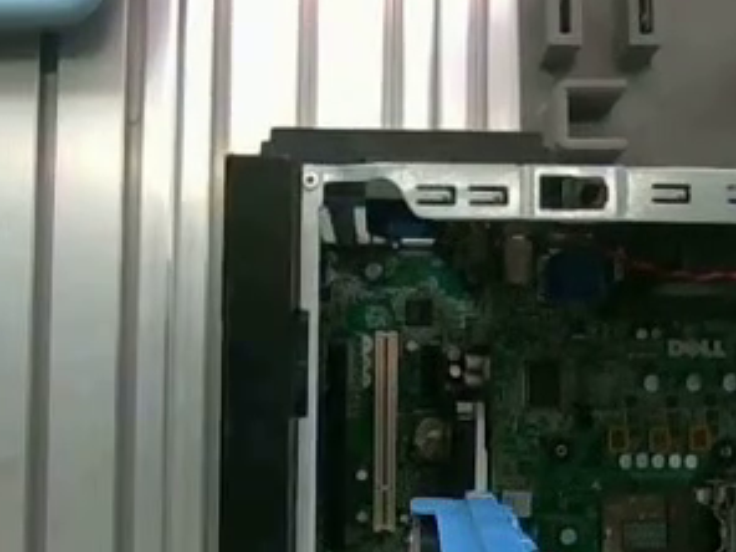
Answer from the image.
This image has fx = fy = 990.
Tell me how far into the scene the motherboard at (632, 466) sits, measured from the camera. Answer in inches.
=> 16.8
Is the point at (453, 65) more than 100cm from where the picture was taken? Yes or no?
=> No.
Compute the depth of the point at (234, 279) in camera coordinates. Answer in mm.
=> 282
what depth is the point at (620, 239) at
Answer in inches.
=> 12.4
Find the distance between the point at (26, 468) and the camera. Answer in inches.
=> 17.8
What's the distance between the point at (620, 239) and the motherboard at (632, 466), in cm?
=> 15.1
